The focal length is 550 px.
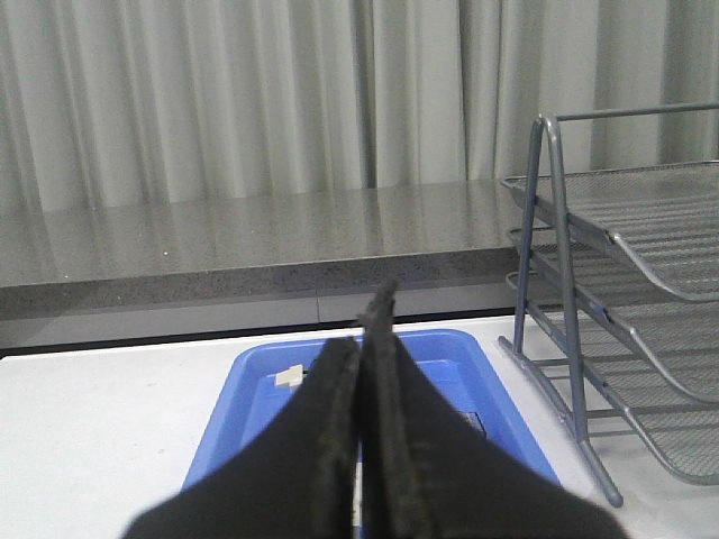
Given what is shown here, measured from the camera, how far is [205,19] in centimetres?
117.9

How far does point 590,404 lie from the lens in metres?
0.499

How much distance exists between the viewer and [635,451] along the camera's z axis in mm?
447

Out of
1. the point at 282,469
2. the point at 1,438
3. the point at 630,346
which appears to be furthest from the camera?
the point at 1,438

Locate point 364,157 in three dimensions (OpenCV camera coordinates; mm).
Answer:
(10, -200, 1272)

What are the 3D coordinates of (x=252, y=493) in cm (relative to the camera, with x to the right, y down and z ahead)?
(-1.3, 2.9, 6.4)

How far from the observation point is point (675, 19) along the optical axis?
121.7 centimetres

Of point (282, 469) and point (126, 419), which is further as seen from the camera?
point (126, 419)

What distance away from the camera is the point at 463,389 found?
555 millimetres

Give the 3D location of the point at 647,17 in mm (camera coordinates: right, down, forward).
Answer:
(622, -492, 1203)

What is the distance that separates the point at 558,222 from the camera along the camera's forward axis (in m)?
0.440

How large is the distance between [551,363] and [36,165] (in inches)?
45.14

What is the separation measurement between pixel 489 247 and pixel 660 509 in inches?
15.00

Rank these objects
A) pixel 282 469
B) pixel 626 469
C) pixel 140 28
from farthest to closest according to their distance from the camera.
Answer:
pixel 140 28 > pixel 626 469 > pixel 282 469

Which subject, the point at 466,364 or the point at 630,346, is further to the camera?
the point at 466,364

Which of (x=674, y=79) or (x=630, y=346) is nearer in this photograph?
(x=630, y=346)

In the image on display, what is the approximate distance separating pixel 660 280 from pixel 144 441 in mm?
452

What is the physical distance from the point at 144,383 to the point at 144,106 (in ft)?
2.644

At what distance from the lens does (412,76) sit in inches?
48.27

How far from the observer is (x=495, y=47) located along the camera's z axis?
1212 mm

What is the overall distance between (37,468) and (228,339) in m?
0.273

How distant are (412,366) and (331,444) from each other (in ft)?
0.090

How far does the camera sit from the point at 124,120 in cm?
124.6
